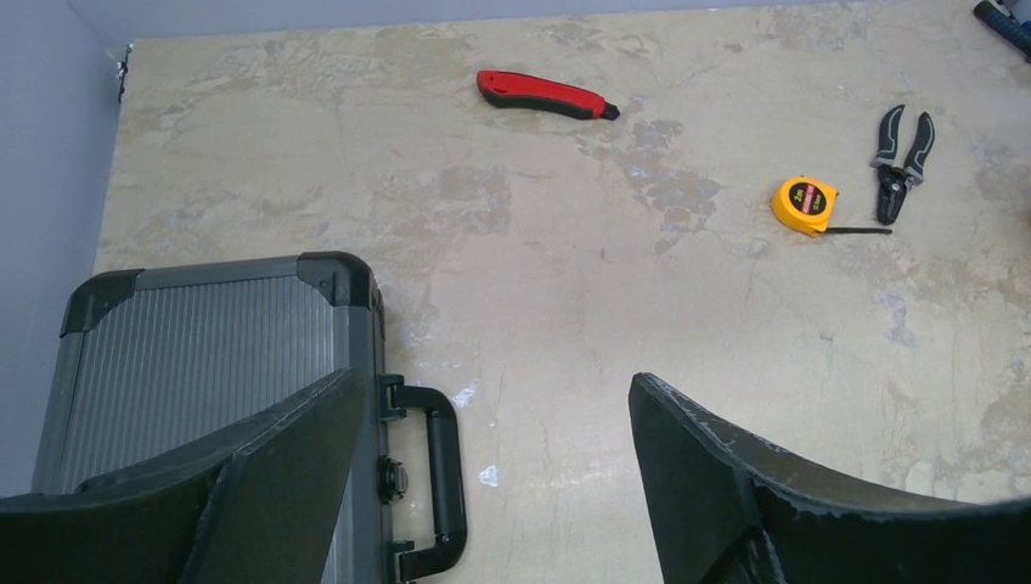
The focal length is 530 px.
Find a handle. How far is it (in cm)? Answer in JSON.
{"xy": [441, 560], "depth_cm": 38.6}
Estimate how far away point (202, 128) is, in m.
0.549
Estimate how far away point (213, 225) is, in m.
0.506
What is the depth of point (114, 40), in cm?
58.5
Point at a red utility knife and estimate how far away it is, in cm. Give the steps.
Pixel: (510, 90)
Edge pixels: (478, 86), (614, 105)
Size in pixels = √((614 - 478)² + (105 - 86)²) = 137 px
Real size ≈ 15.2 cm
Depth = focal length · real size / size in pixels = 530 · 15.2 / 137 = 58.8 cm
